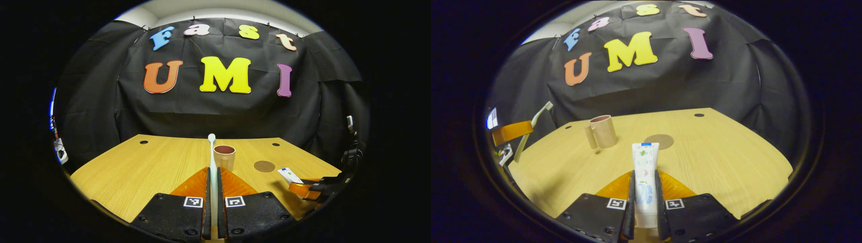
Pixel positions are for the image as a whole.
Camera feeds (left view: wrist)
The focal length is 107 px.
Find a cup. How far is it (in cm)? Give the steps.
Location: (224, 156)
Opposite edges: (214, 156), (235, 159)
Apparent size = sqrt((235 - 214)^2 + (159 - 156)^2) = 21 px
Physical size: about 6.6 cm
Depth = focal length * physical size / apparent size = 107 * 6.6 / 21 = 33.6 cm
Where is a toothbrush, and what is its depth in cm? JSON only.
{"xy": [212, 162], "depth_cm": 15.0}
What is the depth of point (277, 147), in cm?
55.8
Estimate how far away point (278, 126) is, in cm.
71.3
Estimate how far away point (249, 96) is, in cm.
66.8
